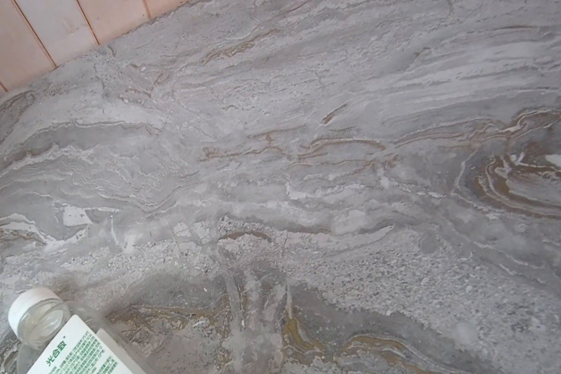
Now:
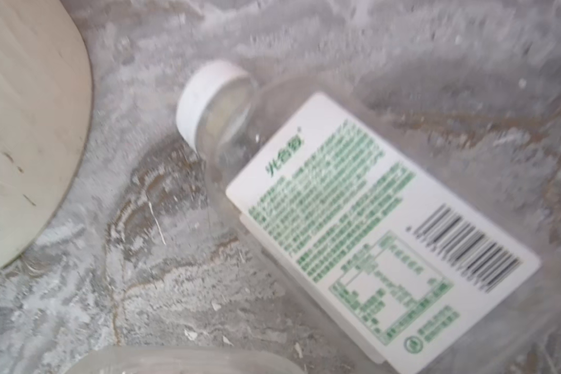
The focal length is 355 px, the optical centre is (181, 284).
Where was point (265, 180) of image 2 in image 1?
[46, 369]
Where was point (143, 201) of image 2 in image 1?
[2, 371]
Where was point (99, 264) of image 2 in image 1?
out of view
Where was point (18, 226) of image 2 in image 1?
out of view
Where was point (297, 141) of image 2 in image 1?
[62, 344]
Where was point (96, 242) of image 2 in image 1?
out of view
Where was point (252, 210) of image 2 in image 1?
out of view
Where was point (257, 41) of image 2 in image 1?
[75, 260]
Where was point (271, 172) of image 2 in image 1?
[49, 364]
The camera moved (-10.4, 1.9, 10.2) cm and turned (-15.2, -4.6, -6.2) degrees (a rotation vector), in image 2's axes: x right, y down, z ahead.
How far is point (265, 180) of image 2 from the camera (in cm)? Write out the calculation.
Match in image 1: (46, 369)
Lens distortion: small, but non-square pixels can throw off triangulation
Depth by eye: about 14.1 cm
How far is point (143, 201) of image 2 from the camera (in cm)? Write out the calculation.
Match in image 1: (2, 371)
Lens distortion: small, but non-square pixels can throw off triangulation
Depth by eye: about 21.0 cm
